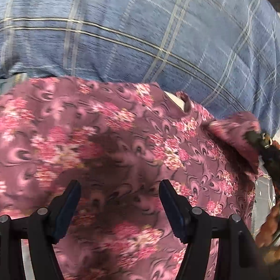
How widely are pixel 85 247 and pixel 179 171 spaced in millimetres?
167

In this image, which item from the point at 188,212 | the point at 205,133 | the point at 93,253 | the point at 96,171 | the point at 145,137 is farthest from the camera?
the point at 205,133

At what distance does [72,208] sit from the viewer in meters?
0.082

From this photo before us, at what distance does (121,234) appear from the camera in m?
0.129

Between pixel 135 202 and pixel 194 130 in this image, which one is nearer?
pixel 135 202

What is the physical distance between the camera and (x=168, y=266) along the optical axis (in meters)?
0.129

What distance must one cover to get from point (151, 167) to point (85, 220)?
10.9cm

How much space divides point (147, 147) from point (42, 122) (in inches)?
5.72

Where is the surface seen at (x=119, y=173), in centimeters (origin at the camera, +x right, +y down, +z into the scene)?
(-2.4, 4.0, 16.9)

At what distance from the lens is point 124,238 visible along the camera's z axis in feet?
0.420

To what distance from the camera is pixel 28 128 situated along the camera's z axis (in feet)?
0.431

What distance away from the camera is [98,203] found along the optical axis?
0.138m

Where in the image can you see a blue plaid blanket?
(127, 37)

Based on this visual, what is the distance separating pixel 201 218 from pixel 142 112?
0.604 feet

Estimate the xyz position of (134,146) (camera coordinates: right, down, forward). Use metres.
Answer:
(-0.008, 0.009, 0.199)

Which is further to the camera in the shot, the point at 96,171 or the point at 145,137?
the point at 145,137

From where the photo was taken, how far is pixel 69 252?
0.098 m

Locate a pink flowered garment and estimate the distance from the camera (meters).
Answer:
[85,141], 0.167 meters

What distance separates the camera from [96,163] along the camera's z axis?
0.528 feet
